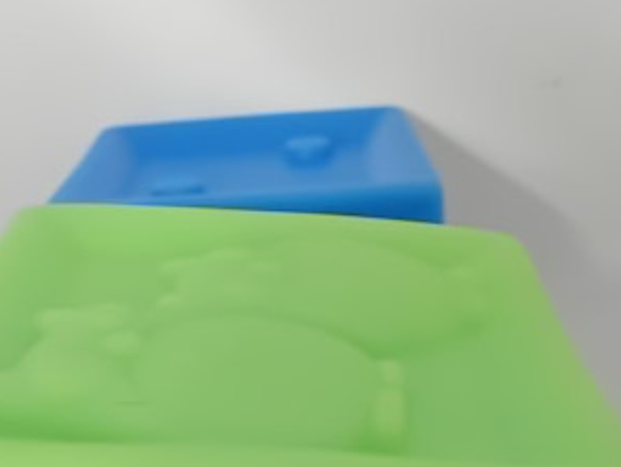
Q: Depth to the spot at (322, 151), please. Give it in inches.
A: The spot at (322, 151) sits about 6.3 in away.
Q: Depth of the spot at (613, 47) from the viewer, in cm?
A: 17.8 cm.
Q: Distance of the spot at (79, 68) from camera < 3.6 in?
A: no
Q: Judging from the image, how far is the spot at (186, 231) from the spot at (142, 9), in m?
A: 0.081 m or so.
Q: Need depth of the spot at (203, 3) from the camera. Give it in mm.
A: 173 mm.
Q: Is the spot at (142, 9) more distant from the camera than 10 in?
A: no
